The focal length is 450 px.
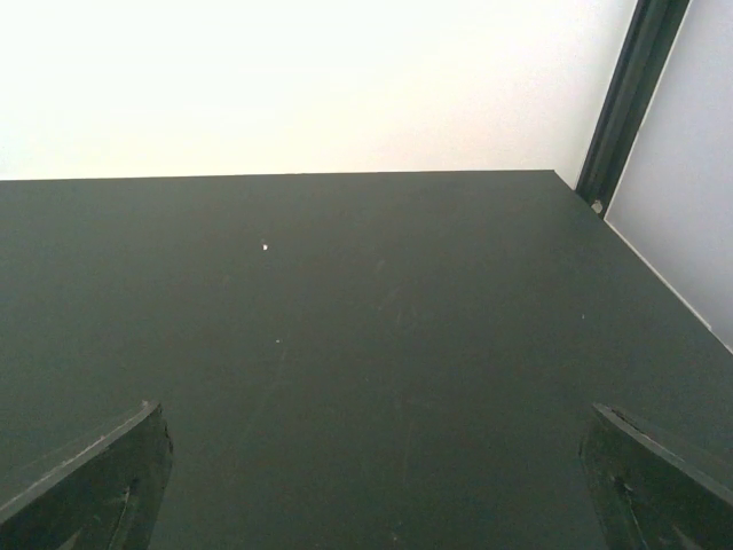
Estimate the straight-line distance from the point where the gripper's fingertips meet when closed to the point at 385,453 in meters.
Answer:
0.144

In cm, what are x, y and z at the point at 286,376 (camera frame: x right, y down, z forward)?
(-4.5, 5.9, 26.7)

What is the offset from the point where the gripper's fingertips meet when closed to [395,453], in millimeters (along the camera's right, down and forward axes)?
(14, 57, 132)

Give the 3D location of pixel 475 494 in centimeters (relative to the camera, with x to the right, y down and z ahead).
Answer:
(5.4, 10.4, 21.2)

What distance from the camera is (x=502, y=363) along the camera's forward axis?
27.7 centimetres

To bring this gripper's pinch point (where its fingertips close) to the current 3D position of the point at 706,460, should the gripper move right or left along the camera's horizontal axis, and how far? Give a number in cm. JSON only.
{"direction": "right", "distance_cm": 4.7}

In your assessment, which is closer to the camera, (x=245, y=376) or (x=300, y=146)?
(x=245, y=376)

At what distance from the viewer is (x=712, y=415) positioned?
0.250 meters

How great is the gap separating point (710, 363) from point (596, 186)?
279 mm

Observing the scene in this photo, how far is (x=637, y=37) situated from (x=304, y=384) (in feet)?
1.484

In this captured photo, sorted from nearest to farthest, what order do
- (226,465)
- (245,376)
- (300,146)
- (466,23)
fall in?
1. (226,465)
2. (245,376)
3. (466,23)
4. (300,146)

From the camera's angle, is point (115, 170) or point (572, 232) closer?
point (572, 232)

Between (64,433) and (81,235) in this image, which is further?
(81,235)

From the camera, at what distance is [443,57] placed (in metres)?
0.439

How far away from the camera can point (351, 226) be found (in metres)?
0.406

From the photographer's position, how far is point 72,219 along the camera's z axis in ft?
1.347

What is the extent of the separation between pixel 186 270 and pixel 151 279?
0.025 metres

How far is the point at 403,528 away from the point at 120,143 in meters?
0.457

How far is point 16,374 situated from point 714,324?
20.14 inches

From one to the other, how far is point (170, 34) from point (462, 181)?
0.319m

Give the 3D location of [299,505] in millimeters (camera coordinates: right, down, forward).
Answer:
(-29, 106, 206)

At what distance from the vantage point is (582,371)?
27.4cm

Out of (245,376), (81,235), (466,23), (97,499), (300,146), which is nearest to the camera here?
(97,499)

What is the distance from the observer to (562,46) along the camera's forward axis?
44.0 centimetres

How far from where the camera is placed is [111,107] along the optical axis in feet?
1.457

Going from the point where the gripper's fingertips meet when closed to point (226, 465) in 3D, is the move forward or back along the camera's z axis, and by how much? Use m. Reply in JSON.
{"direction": "forward", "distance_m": 0.125}

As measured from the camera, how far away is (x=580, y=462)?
0.226m
